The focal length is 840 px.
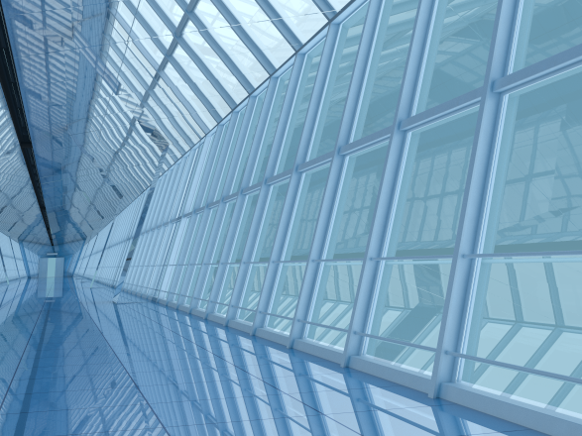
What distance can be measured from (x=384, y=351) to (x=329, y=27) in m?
17.7

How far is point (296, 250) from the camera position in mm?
25360

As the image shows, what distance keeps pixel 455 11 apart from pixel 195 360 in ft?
105

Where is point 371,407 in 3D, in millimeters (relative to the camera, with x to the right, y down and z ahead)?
(530, 1194, 6044)

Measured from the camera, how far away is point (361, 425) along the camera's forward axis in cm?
543

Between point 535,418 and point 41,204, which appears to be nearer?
point 535,418

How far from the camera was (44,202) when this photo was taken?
37836mm

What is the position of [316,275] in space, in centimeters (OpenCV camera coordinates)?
(30, 63, 1031)

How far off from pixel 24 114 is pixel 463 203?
1132 centimetres

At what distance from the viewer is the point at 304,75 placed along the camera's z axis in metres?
31.1

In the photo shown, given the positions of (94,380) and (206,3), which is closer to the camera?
(94,380)

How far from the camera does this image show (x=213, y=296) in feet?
52.8

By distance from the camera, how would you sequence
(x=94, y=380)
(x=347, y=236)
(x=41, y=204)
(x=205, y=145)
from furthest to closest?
(x=41, y=204) → (x=347, y=236) → (x=205, y=145) → (x=94, y=380)

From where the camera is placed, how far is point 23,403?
6713 millimetres

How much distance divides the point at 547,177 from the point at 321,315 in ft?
57.8

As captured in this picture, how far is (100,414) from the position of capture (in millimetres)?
6124

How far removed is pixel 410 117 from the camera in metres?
8.31

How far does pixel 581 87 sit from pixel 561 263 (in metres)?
9.36

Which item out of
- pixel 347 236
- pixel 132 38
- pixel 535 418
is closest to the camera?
pixel 535 418

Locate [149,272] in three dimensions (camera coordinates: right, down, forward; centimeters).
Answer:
(-388, 137, 2423)

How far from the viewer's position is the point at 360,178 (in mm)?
28657

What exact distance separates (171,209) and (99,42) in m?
13.7

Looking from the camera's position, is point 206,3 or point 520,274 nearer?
point 206,3
